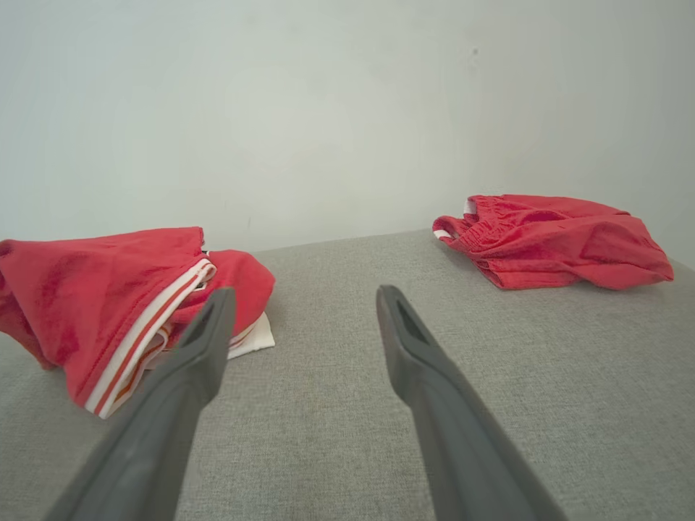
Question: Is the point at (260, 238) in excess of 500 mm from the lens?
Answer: Yes

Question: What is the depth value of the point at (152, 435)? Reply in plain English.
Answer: About 59 mm.

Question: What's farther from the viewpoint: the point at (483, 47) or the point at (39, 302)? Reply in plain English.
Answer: The point at (483, 47).

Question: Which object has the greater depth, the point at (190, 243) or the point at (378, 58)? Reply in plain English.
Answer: The point at (378, 58), I'd say.

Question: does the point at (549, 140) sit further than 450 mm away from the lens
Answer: Yes

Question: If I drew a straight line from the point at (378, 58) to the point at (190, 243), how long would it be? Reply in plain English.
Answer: roughly 411 mm

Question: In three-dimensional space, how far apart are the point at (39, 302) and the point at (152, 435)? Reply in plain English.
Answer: Best guess: 208 mm.

